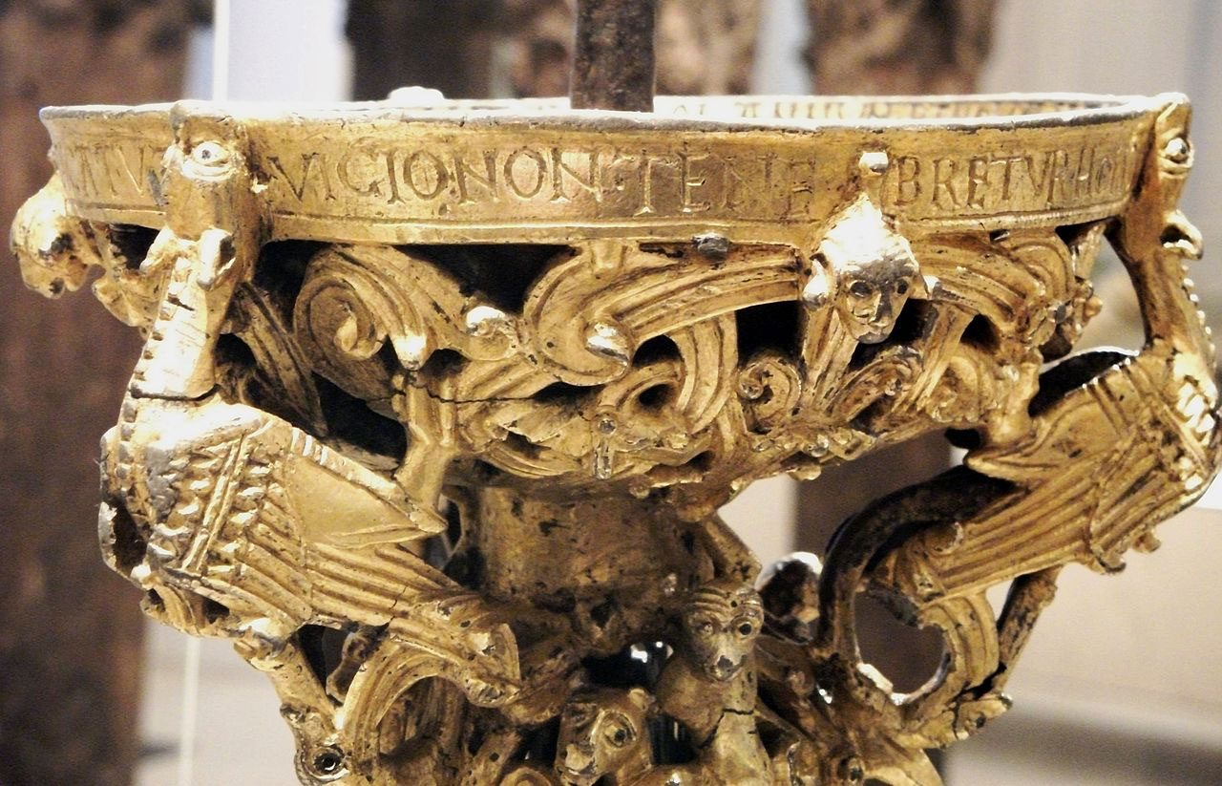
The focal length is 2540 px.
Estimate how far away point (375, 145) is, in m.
0.32
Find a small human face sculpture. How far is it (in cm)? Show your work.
Location: (864, 273)
Opposite edges: (859, 200), (869, 343)
Size in the image = sqrt((869 - 859)^2 + (343 - 200)^2) = 143 px
Physical size ≈ 1.8 cm
Depth = focal length * physical size / size in the image = 2540 * 1.8 / 143 = 32.0 cm
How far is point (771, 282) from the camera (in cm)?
32.8
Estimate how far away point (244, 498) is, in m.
0.33
